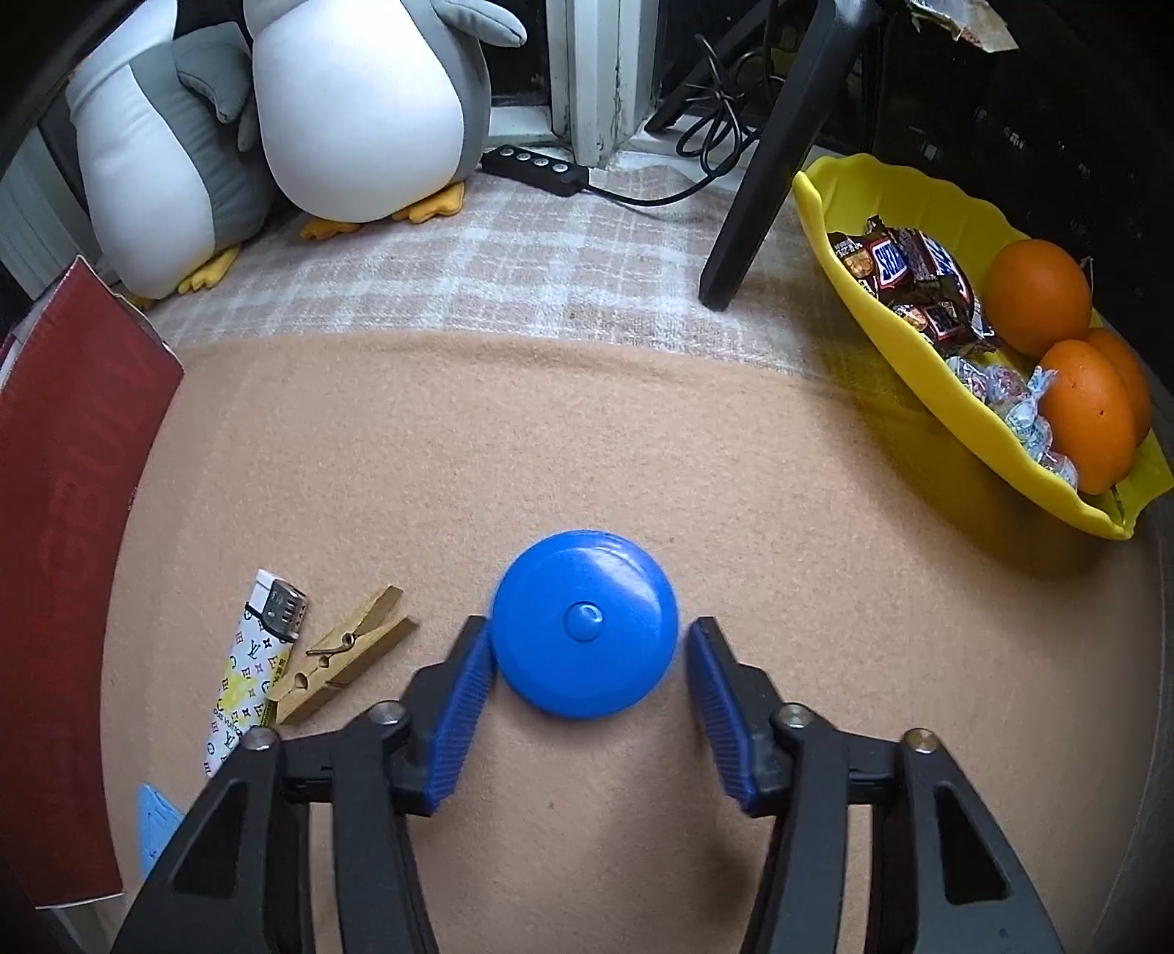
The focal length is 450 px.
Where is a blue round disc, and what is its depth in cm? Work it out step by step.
Location: (585, 610)
Edge pixels: (584, 530), (584, 718)
Size in the image = 718 - 530 = 188 px
Real size ~ 4.9 cm
Depth = focal length * real size / size in the image = 450 * 4.9 / 188 = 11.7 cm
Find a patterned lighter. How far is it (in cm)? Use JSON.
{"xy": [275, 610], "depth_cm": 11.6}
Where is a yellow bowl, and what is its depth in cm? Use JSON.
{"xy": [837, 194], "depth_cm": 14.9}
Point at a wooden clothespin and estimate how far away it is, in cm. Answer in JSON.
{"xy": [360, 641], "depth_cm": 11.3}
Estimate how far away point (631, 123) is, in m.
0.195
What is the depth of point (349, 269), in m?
0.182
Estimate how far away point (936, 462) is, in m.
0.143
